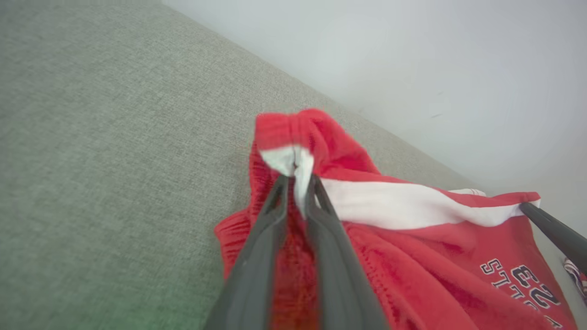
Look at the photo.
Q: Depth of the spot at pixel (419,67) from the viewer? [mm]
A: 350 mm
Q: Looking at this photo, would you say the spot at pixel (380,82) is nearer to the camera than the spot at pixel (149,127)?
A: No
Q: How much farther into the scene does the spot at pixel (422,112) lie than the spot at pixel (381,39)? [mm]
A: 78 mm
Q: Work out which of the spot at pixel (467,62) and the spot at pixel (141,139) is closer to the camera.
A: The spot at pixel (141,139)
